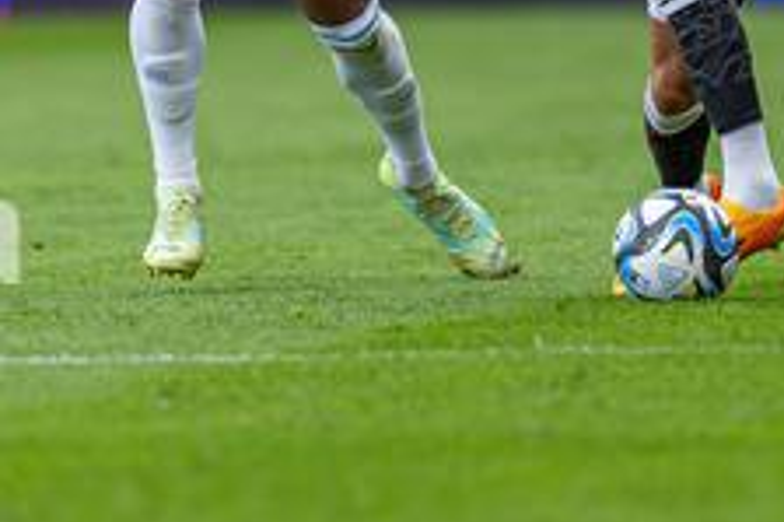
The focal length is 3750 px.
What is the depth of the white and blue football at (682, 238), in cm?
932.0
